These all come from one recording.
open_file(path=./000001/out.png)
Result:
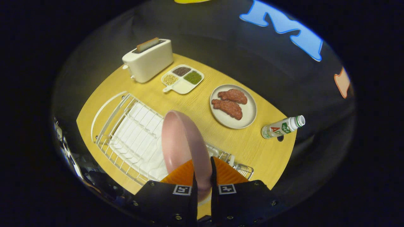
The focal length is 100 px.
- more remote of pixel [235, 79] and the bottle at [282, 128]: pixel [235, 79]
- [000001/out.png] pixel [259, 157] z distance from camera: 12.9 inches
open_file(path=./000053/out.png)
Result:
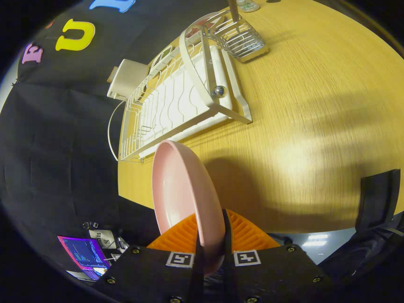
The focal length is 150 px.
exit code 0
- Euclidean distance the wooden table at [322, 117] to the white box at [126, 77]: 27.7 inches
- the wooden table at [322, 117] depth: 5.7 inches
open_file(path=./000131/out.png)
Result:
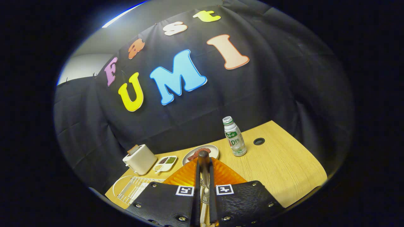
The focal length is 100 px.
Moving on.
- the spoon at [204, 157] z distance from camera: 4.2 inches
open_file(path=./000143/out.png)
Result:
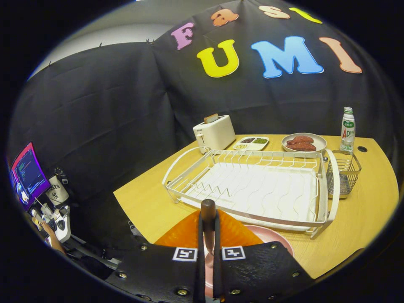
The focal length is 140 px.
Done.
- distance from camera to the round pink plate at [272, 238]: 6.4 inches
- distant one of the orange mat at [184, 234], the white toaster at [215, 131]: the white toaster
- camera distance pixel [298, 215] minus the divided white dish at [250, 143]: -17.8 inches
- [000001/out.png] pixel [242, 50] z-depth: 13.4 inches
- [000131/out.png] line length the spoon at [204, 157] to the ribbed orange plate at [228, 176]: 1.4 inches
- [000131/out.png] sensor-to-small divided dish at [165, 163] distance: 21.1 inches
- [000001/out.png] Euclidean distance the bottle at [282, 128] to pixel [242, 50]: 15.4 inches
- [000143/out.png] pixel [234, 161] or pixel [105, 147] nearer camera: pixel [234, 161]
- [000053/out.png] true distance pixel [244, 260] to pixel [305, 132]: 7.0 inches
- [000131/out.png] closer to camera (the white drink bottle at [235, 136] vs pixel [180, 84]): the white drink bottle at [235, 136]
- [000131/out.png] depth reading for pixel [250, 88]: 21.3 inches
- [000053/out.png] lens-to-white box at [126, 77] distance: 21.4 inches
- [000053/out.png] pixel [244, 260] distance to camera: 2.3 inches
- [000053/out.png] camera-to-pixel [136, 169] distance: 21.1 inches
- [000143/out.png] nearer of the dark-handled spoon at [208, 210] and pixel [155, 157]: the dark-handled spoon at [208, 210]
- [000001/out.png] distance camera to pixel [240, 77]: 18.9 inches
